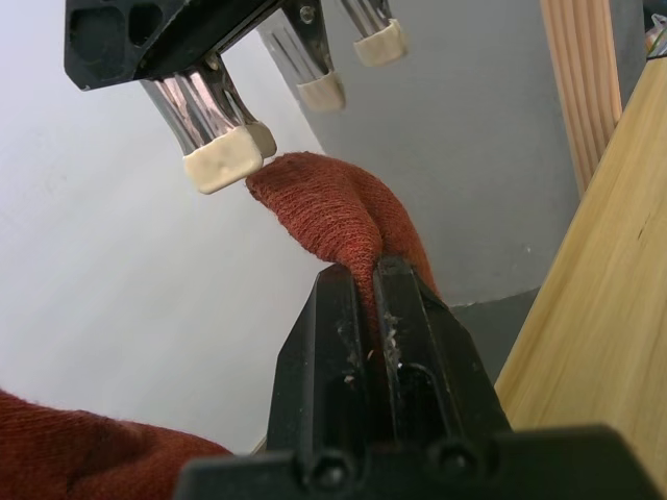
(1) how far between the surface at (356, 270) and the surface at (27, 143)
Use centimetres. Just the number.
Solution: 72.3
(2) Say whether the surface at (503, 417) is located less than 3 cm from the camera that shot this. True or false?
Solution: false
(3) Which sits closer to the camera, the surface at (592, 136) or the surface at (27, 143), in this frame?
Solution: surface at (592, 136)
